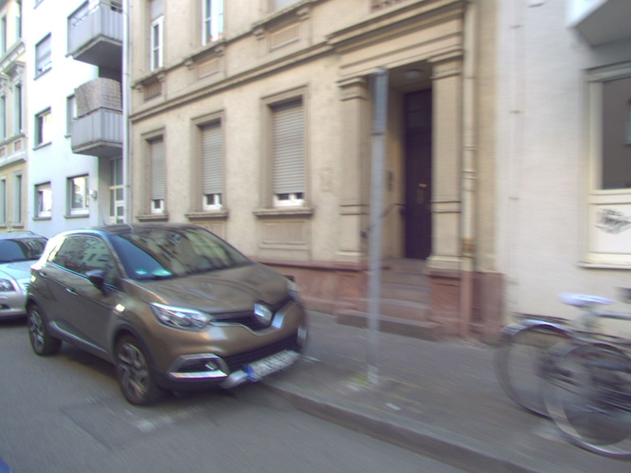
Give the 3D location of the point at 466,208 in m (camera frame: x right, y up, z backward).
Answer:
(1.95, 0.35, -5.76)

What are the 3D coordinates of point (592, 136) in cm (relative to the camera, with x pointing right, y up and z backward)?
(303, 107, -479)

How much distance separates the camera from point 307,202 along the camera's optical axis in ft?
25.4

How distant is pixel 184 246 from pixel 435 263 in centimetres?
358

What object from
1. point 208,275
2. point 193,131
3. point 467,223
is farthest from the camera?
point 193,131

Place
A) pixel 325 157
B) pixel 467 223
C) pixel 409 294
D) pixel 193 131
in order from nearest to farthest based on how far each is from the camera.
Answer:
1. pixel 467 223
2. pixel 409 294
3. pixel 325 157
4. pixel 193 131

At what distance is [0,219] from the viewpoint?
22.5 m

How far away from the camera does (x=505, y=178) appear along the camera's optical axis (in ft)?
17.7

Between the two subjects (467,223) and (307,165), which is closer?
(467,223)

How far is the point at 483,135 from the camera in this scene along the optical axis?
18.3 feet

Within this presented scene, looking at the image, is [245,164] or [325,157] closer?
[325,157]

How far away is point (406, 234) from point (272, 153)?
2.98 m

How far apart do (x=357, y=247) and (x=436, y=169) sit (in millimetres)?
1712

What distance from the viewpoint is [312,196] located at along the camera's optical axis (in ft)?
25.3

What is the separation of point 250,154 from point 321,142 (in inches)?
74.9

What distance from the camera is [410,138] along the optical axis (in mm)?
7566

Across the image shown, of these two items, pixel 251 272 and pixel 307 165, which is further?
pixel 307 165

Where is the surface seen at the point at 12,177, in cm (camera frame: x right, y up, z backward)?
(-1327, 254, -2102)

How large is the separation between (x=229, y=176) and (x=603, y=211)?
677 cm

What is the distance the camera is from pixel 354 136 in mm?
6950

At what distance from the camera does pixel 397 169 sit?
24.8ft

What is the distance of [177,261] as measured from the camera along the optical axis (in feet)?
19.7

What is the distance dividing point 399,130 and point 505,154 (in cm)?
251
